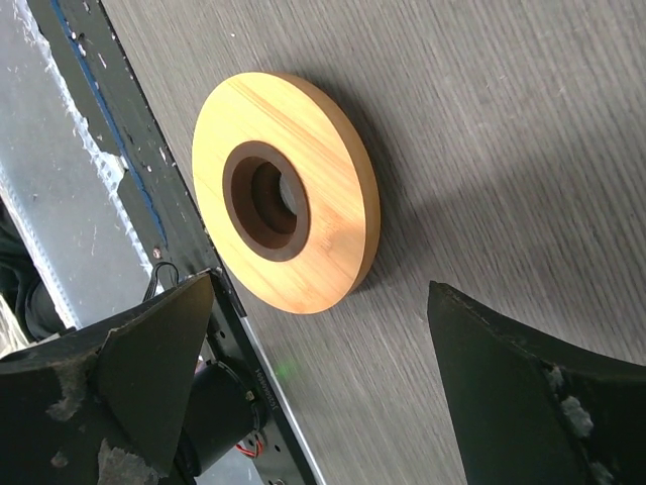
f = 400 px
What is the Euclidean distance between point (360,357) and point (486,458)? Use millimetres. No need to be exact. 131 mm.
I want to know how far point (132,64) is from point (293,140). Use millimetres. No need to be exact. 184 mm.
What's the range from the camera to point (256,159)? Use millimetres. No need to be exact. 194 mm.
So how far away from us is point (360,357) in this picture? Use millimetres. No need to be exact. 226 mm.
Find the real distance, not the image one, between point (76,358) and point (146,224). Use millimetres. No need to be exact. 292 mm.
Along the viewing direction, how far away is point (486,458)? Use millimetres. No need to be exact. 97 mm.
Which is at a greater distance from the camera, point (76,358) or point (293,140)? Point (293,140).
